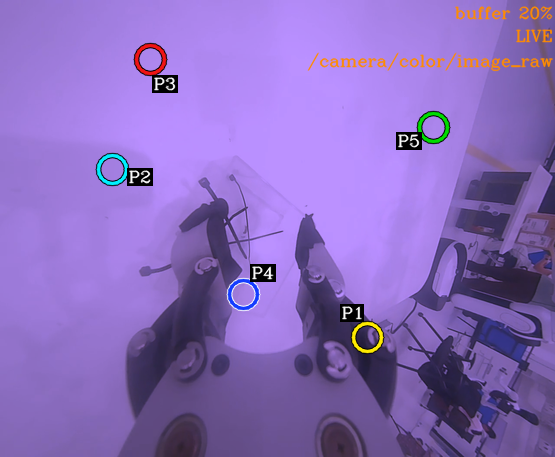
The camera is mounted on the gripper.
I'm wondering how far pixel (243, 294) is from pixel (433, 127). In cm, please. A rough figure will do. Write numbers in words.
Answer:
forty centimetres
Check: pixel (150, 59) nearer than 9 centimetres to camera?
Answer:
no
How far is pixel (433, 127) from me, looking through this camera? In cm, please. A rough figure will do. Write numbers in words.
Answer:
thirty-two centimetres
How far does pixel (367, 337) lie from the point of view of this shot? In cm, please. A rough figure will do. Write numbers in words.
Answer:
seven centimetres
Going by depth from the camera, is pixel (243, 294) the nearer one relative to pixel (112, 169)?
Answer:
no
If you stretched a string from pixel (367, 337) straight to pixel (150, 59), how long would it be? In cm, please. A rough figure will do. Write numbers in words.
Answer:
nineteen centimetres
